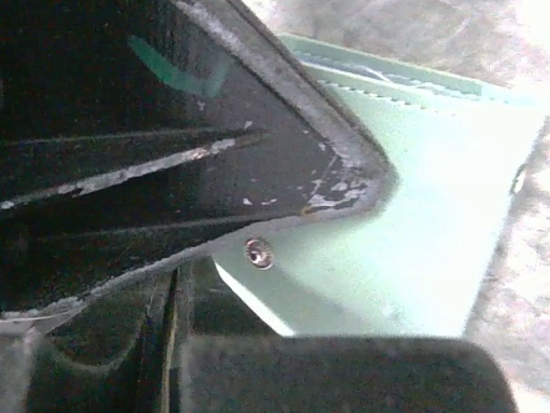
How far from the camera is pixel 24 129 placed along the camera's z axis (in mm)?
79

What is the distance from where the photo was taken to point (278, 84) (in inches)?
3.42

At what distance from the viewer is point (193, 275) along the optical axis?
108 millimetres

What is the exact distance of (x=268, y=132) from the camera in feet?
0.312

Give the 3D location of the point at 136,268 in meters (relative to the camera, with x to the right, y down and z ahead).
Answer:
(-0.025, 0.011, 0.096)

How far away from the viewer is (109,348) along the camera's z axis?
0.232 ft

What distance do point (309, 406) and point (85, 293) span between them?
6.8 cm

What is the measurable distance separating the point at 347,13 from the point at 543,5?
0.044 m

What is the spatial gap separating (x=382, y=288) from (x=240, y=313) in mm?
71

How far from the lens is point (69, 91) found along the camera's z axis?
3.06 inches

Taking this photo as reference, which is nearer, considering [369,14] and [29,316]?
[29,316]

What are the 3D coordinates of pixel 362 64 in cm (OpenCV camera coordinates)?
(2.2, -3.8, 14.5)

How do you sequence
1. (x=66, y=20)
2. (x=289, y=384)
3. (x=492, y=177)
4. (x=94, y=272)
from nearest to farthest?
(x=289, y=384)
(x=66, y=20)
(x=94, y=272)
(x=492, y=177)

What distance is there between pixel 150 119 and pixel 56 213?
0.025 m

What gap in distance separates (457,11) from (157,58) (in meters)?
0.081

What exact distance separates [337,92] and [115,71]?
7.0 cm

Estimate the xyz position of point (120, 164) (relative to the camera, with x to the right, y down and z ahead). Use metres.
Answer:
(-0.024, -0.007, 0.082)

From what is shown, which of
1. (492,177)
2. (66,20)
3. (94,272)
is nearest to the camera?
(66,20)

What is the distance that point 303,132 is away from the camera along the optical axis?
0.098 m

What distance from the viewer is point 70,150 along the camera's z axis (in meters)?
0.081

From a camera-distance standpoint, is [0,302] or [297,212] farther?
[297,212]

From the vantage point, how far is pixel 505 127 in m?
0.125

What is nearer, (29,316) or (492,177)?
(29,316)
